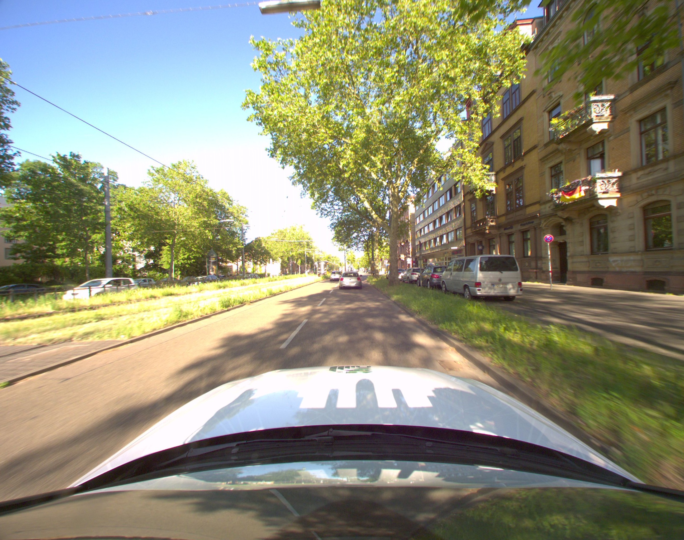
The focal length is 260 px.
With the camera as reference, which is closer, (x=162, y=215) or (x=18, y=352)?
(x=18, y=352)

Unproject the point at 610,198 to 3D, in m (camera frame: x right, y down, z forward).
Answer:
(12.60, -3.28, 12.24)

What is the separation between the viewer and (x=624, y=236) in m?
12.1

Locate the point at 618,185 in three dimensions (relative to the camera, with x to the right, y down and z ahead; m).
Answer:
(13.07, -3.92, 12.29)

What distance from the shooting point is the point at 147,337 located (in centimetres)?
603

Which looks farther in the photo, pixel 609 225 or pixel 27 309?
pixel 609 225

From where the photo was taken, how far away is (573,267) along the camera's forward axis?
49.3 feet

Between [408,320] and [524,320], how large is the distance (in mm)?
2980

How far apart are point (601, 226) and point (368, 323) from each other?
14672mm

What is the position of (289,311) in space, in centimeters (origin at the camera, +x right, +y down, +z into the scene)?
(-217, 160, 967)

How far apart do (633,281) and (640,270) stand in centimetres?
56

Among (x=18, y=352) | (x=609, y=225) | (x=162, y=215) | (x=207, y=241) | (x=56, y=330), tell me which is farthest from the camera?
(x=207, y=241)

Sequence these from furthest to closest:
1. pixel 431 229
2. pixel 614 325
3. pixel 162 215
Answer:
pixel 431 229, pixel 162 215, pixel 614 325

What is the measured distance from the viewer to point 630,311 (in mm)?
7216

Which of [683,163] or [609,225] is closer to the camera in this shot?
[683,163]

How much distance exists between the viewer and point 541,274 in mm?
17568

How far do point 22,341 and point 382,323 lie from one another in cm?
834

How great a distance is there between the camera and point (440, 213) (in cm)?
3718

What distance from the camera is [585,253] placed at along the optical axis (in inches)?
559

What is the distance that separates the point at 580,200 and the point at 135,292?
2485 cm

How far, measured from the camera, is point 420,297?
33.7 feet

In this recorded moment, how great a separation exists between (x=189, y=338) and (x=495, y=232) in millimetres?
24041

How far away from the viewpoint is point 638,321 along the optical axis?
601 cm
